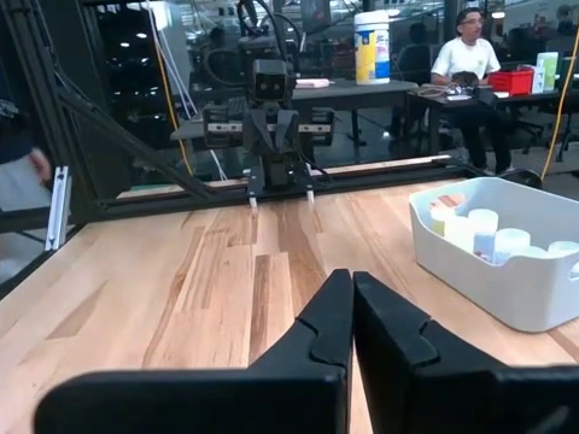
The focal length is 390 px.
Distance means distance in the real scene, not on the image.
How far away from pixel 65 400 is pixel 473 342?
362mm

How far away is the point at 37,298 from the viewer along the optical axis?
507 mm

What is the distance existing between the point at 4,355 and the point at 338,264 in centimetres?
36.9

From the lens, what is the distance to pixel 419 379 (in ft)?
0.177

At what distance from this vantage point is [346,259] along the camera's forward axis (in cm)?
50.6

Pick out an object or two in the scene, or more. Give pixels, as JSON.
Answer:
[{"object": "seated person", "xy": [466, 60]}]

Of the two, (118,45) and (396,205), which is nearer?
(396,205)

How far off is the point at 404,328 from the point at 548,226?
454 mm

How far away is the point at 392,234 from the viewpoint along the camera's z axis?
0.558 m

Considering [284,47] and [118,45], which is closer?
[284,47]

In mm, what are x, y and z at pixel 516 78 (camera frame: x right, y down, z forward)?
(1540, -935, 2517)

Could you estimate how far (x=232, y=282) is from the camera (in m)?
0.486

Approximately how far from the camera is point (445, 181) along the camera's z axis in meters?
0.757

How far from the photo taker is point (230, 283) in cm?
48.6

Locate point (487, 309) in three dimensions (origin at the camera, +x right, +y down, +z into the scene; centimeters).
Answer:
(19.4, 9.0, 36.5)

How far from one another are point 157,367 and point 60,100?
1.707 feet

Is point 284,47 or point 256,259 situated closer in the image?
point 256,259

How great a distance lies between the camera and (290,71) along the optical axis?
562 millimetres
